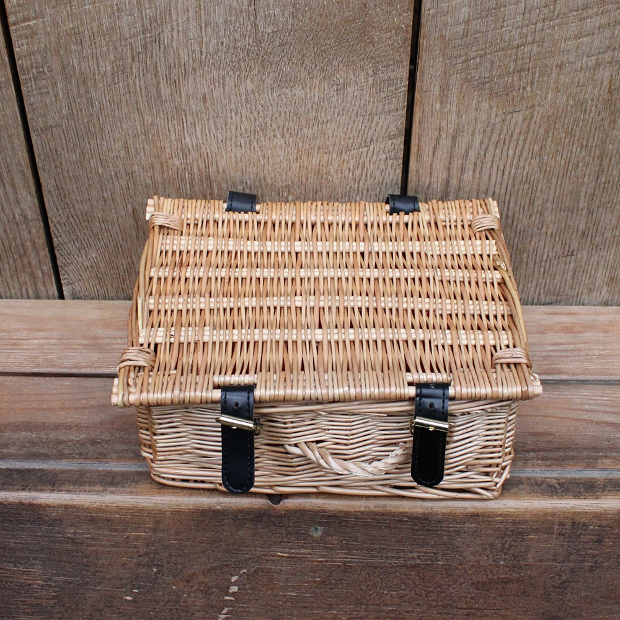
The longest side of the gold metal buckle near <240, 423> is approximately 3 cm.
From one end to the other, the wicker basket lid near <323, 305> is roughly 30 cm.
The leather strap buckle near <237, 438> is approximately 2 cm in width.
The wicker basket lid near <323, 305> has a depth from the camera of 68 cm.
